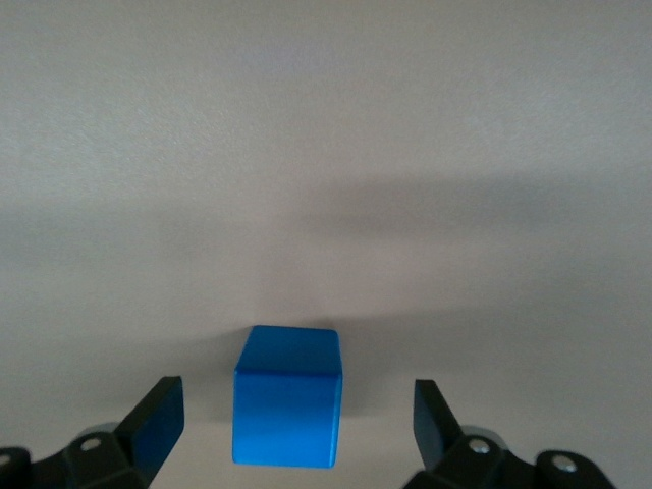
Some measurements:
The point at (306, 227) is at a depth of twenty-one centimetres.
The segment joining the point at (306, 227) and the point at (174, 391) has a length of ten centimetres.
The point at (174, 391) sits fourteen centimetres from the camera.
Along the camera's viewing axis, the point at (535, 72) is twenty centimetres out.
